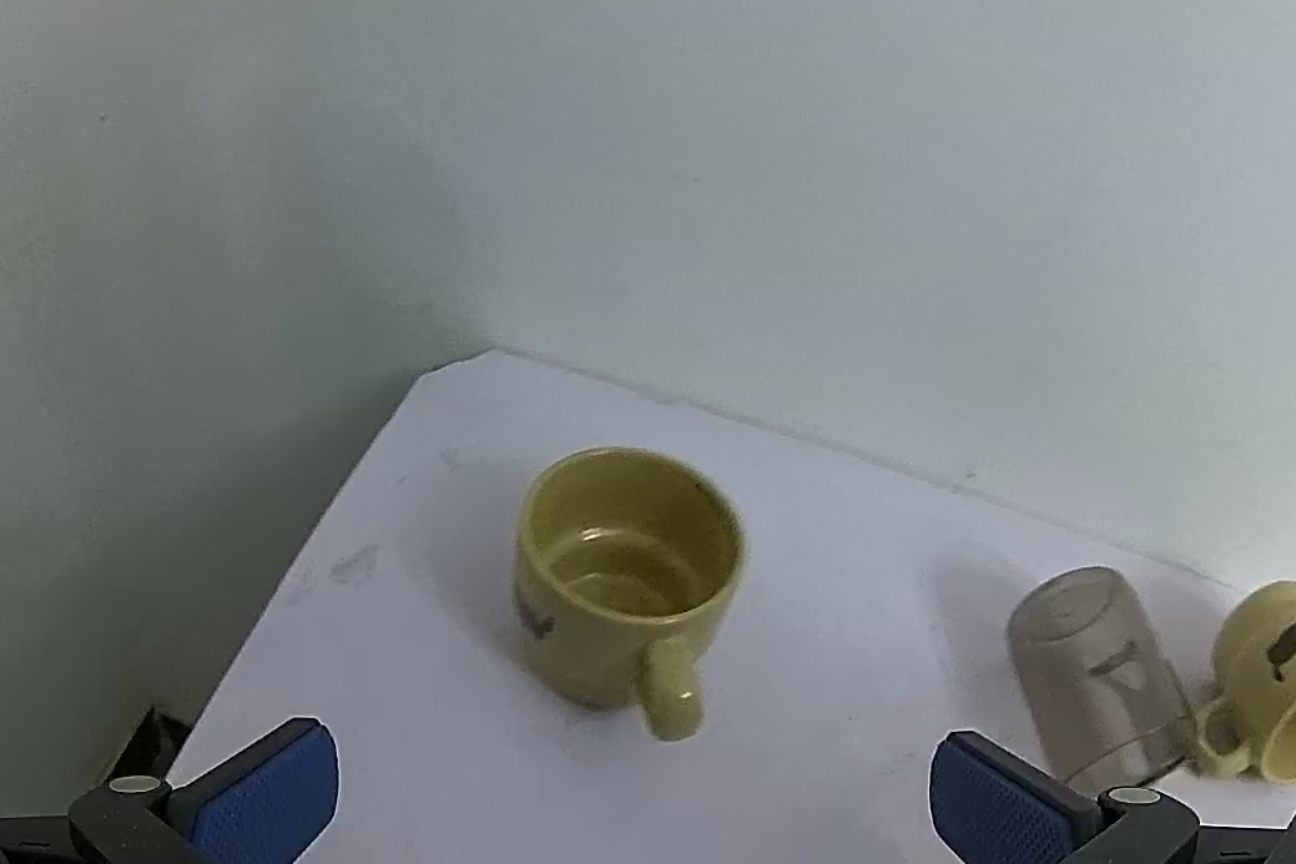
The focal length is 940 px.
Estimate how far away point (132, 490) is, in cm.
71.6
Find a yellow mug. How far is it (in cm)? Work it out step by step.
Location: (628, 550)
Opposite edges: (587, 705), (654, 453)
Span in the image = sqrt((654 - 587)**2 + (705 - 453)**2) = 261 px
Physical span ~ 10.8 cm
Distance = focal length * physical span / span in the image = 940 * 10.8 / 261 = 38.9 cm
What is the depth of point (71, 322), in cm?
60.2
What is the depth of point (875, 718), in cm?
40.7
